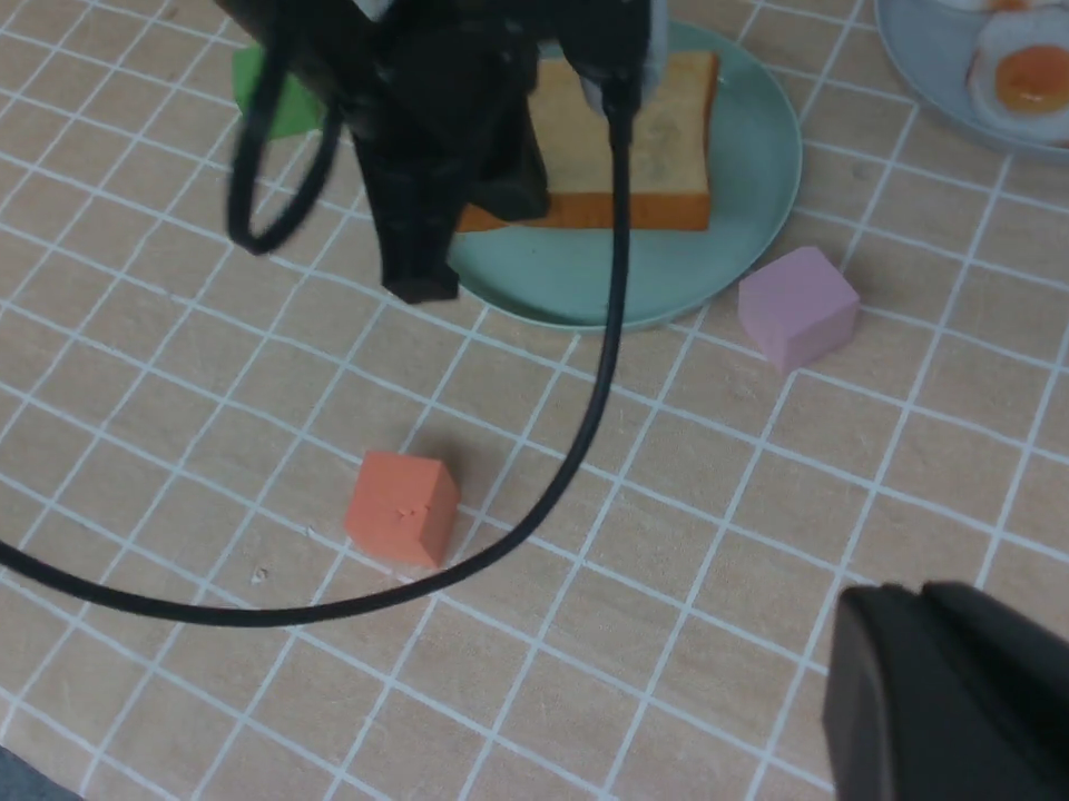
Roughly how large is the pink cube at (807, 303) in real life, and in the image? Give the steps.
Real size ≈ 4.5 cm
Opposite edges: (750, 335), (846, 282)
Apparent size = √((846 - 750)² + (335 - 282)²) = 110 px
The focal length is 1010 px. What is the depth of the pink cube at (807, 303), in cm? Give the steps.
Depth = focal length · real size / apparent size = 1010 · 4.5 / 110 = 41.3 cm
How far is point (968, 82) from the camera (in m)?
0.48
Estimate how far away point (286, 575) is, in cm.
44.4
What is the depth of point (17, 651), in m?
0.45
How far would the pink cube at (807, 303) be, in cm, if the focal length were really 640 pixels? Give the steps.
Depth = focal length · real size / apparent size = 640 · 4.5 / 110 = 26.2 cm
